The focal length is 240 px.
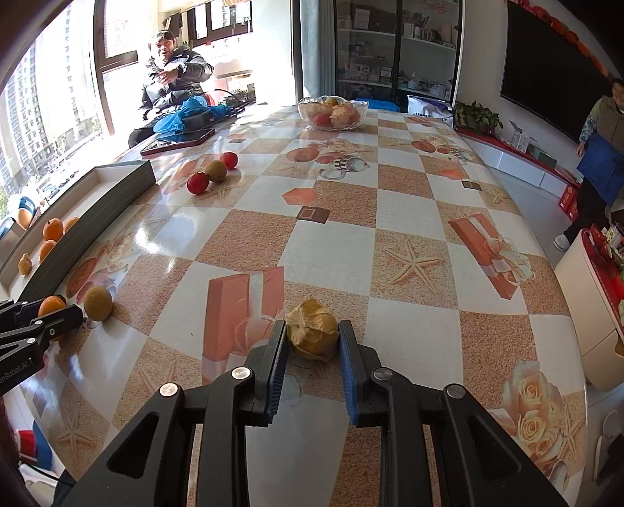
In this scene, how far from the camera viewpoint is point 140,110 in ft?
3.261

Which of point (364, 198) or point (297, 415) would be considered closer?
point (297, 415)

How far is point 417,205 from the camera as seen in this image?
21.0cm

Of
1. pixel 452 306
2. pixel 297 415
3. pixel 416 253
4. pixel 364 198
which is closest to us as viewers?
pixel 297 415

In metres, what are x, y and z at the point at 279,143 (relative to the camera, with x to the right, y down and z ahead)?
(-0.053, -0.183, 0.321)

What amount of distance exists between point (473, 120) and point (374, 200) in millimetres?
2091

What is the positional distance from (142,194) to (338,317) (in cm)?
29.1

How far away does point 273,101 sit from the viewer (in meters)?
1.235

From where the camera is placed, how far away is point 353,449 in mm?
87

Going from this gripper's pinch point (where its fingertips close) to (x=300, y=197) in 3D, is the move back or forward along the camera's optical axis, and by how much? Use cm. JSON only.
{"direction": "forward", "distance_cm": 9.0}

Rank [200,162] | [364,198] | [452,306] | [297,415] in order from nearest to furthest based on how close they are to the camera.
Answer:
[297,415]
[452,306]
[364,198]
[200,162]

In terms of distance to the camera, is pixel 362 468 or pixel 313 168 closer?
pixel 362 468

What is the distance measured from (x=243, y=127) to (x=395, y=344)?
0.453 metres

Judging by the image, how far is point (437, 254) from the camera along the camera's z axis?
0.551ft

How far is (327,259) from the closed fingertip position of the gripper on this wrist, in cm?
5.5

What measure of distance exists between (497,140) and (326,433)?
7.701 ft

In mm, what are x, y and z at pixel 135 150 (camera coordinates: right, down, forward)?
(-409, -265, 388)

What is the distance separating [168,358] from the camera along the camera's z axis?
0.115 meters

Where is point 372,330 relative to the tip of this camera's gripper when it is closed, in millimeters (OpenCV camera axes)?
(32, -1, 1)

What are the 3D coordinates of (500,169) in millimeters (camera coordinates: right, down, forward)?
(1598, -836, 1478)

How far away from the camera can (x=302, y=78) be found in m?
1.186

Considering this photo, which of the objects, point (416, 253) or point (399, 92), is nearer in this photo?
point (416, 253)

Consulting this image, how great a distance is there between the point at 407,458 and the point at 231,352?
0.105 meters

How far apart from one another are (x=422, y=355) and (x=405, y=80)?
196.9 cm

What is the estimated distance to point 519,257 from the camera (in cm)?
15.9

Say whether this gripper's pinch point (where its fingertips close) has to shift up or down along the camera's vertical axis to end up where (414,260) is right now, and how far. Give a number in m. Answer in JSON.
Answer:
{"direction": "up", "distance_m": 0.041}

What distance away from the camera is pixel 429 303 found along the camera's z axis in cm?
14.0
